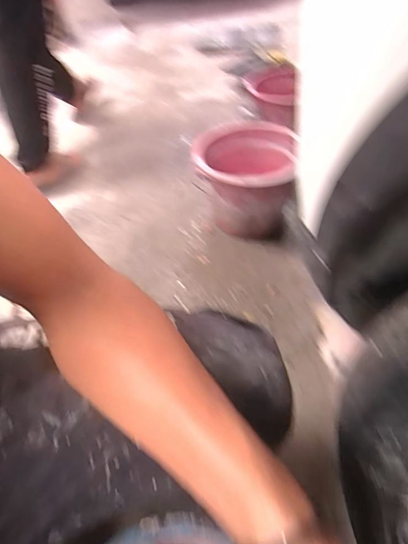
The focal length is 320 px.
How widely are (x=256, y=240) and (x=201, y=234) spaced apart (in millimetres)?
152

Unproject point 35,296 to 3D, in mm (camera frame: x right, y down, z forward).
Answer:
(-134, 17, 264)

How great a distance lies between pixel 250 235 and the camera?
85.8 cm

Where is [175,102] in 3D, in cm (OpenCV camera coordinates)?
(-13.4, -81.1, 144.3)

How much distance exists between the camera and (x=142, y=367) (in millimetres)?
246

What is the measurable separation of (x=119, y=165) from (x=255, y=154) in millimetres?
540

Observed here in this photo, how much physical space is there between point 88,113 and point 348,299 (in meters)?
1.432

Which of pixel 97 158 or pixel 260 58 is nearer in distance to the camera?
pixel 97 158

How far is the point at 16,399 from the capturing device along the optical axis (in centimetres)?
29.6

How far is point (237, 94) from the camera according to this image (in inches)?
54.30

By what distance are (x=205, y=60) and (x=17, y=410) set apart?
189.5cm

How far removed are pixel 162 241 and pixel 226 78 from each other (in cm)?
109.3

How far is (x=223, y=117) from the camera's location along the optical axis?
131.6 centimetres

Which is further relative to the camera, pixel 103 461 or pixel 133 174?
pixel 133 174

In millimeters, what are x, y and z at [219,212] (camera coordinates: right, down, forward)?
(42, -163, 847)

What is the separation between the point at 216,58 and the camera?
1.715m

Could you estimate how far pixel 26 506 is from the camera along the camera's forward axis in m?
0.275

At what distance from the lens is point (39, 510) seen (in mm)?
279

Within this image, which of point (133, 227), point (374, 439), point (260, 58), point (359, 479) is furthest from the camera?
point (260, 58)

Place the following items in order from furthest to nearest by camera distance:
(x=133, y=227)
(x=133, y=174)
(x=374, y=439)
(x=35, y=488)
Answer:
(x=133, y=174)
(x=133, y=227)
(x=374, y=439)
(x=35, y=488)

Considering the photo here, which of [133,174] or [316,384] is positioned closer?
[316,384]

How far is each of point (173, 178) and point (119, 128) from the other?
50.4cm

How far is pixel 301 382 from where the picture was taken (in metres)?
0.656
